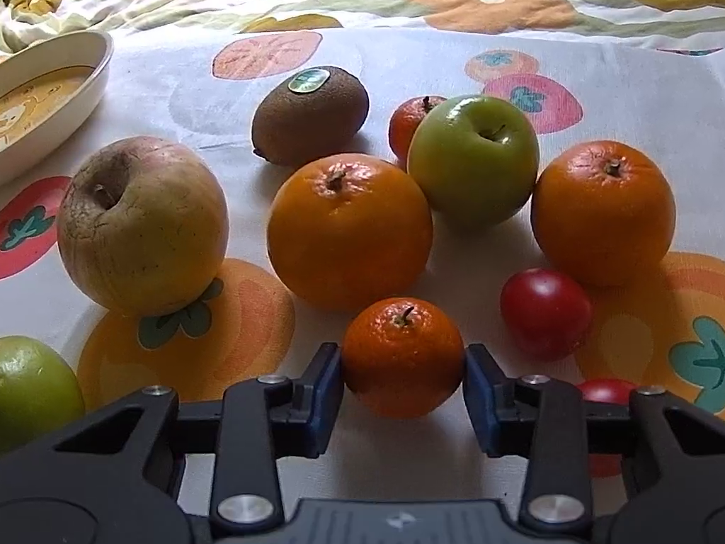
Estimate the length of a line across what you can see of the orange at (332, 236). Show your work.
Actual size: about 5.9 cm
Endpoints: (271, 262), (426, 198)
Size in the image = sqrt((426 - 271)^2 + (262 - 198)^2) = 168 px
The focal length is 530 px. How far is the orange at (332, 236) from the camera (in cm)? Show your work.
Distance = focal length * actual size / size in the image = 530 * 5.9 / 168 = 18.6 cm
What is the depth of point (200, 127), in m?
0.295
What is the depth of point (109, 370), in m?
0.185
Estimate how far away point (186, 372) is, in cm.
18.3
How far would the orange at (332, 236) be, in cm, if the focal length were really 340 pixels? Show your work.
Distance = focal length * actual size / size in the image = 340 * 5.9 / 168 = 11.9 cm
